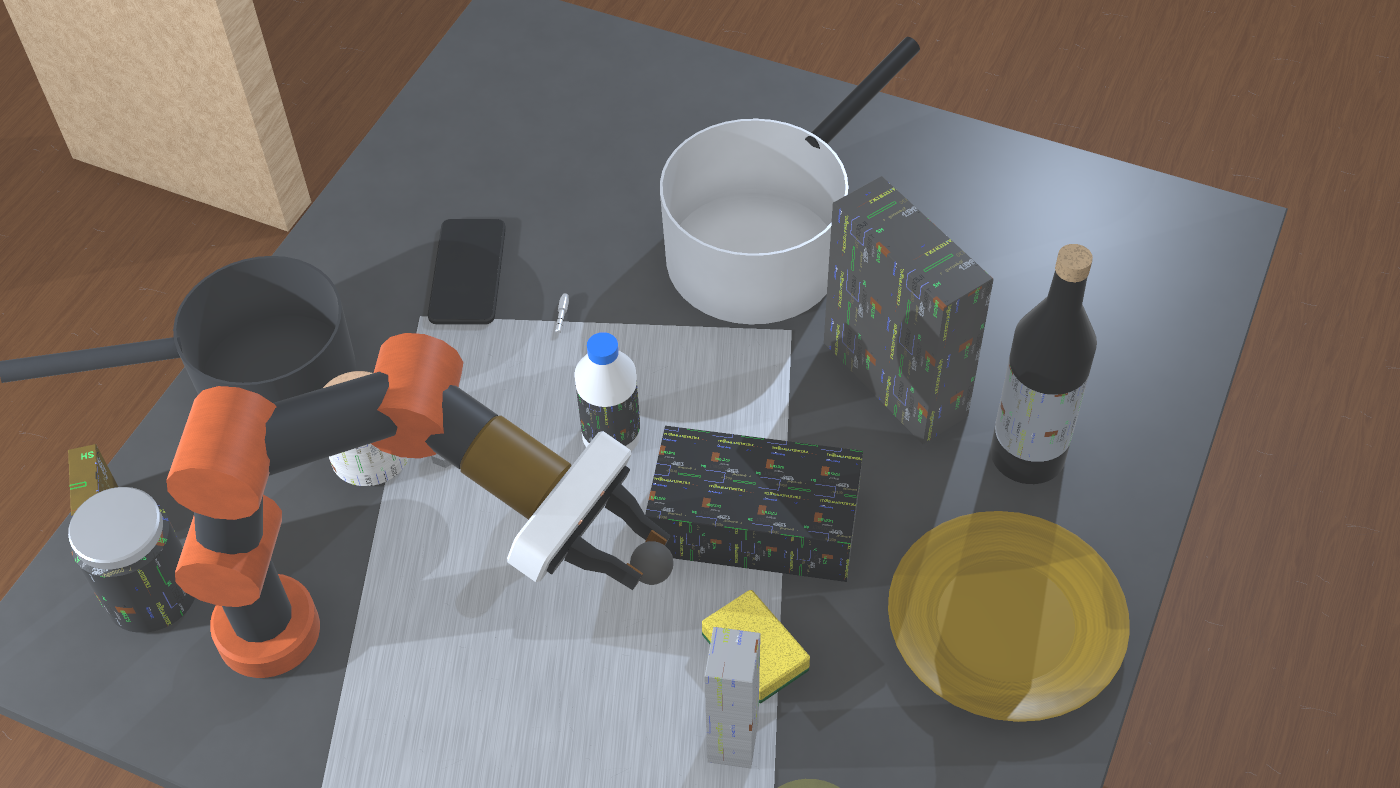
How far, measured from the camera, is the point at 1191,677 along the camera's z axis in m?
2.246

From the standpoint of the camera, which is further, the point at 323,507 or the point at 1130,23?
the point at 1130,23

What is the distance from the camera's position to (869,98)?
186.1 centimetres

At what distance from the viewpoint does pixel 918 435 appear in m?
1.725

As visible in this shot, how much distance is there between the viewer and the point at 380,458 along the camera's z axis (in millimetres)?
1672

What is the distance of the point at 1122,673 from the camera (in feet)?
5.148

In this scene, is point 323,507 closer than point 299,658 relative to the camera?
No

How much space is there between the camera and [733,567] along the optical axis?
1.643 metres

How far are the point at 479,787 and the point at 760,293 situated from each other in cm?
59.3

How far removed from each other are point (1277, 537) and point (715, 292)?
1.029 meters

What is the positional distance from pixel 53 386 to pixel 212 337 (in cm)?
90.0

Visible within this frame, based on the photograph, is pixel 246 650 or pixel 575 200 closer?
pixel 246 650

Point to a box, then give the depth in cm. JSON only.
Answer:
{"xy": [732, 696], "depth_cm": 140.9}

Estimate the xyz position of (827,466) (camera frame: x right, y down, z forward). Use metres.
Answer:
(0.123, 0.070, 1.627)

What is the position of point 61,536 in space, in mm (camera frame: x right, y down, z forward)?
(-634, 142, 1680)

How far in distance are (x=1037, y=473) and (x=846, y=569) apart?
226 millimetres

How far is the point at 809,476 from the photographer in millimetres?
1621

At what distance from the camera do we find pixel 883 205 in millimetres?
1631
